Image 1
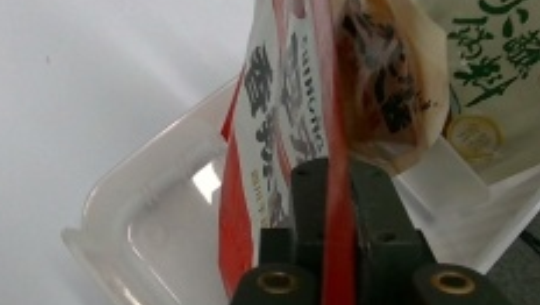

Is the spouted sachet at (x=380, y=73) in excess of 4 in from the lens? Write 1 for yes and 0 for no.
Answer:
1
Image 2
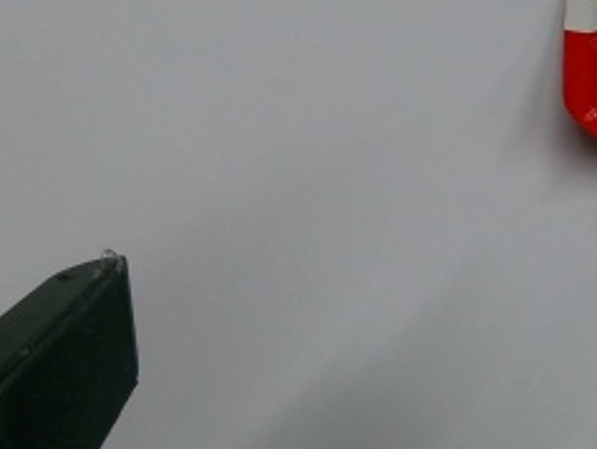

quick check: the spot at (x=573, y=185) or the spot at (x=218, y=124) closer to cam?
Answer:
The spot at (x=573, y=185)
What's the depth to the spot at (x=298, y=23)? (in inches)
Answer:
Approx. 9.7 in
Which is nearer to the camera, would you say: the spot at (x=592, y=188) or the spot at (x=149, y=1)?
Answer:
The spot at (x=592, y=188)
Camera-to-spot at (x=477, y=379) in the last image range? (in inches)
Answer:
Approx. 5.6 in
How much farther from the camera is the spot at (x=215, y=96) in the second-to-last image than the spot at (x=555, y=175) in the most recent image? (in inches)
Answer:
4.8 in
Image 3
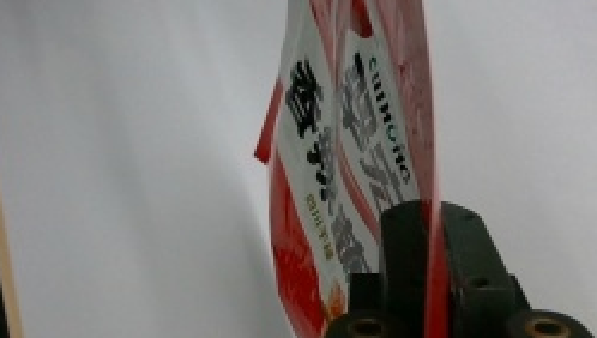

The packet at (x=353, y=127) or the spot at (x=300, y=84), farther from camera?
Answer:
The spot at (x=300, y=84)
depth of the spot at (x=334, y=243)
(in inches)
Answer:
Approx. 7.1 in
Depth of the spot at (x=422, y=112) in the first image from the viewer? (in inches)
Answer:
Approx. 7.1 in
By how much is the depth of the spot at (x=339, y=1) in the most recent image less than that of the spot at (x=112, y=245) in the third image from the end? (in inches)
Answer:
5.3 in
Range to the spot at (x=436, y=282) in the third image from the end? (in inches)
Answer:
Approx. 2.7 in
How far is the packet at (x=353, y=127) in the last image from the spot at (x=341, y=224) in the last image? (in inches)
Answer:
Approx. 1.4 in
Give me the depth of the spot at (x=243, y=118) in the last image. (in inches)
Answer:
Approx. 14.4 in
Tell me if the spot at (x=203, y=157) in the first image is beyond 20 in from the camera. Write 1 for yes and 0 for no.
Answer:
0
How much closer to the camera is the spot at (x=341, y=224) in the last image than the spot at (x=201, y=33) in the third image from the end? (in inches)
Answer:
6.3 in
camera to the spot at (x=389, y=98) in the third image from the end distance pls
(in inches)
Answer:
Approx. 8.3 in
